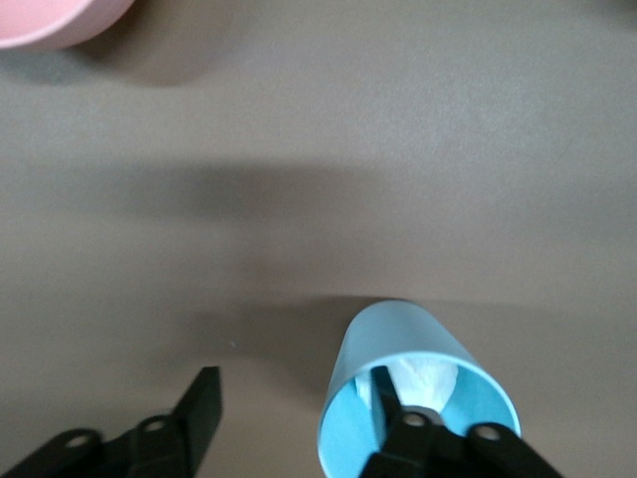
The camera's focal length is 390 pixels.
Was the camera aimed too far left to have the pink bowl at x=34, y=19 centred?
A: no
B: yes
A: no

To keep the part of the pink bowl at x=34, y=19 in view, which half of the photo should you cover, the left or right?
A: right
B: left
A: right

